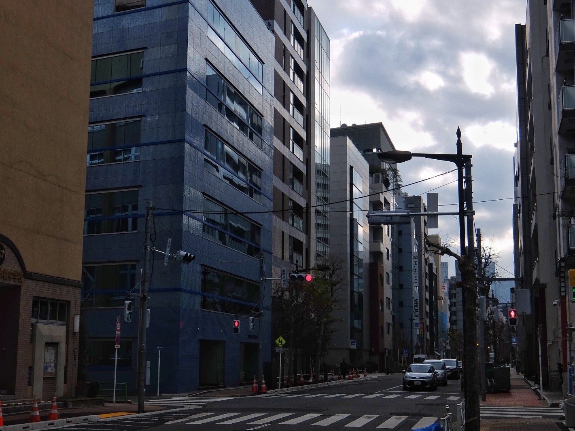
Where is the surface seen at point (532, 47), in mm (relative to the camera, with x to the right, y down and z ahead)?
(16516, -11316, 47676)

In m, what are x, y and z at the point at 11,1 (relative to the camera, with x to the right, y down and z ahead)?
(-9.99, -7.74, 25.81)

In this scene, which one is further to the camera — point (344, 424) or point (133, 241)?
point (133, 241)

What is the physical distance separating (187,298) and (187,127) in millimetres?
10095

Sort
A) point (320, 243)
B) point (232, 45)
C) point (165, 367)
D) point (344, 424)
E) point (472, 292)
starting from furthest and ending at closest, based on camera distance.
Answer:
point (320, 243)
point (232, 45)
point (165, 367)
point (344, 424)
point (472, 292)

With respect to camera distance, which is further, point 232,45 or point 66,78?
point 232,45

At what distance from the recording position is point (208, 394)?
3868 cm

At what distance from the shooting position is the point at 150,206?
28523mm

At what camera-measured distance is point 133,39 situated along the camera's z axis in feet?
145

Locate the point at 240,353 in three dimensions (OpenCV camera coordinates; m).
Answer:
(-3.27, 9.72, 49.95)

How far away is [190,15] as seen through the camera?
142 ft

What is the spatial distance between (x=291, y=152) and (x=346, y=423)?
45103 mm

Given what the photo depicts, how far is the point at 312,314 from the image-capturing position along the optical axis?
53.0m

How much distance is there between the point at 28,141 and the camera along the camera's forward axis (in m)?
26.3

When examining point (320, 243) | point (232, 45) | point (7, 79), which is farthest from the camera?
point (320, 243)

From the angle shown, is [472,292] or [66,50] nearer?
[472,292]

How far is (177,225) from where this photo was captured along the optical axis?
4083 centimetres

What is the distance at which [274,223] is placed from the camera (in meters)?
57.6

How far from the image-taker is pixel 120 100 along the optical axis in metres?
43.8

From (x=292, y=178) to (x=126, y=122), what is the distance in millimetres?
22965

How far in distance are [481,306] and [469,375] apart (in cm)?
1979

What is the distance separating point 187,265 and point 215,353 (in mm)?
8496

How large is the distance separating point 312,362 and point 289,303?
16.1 metres
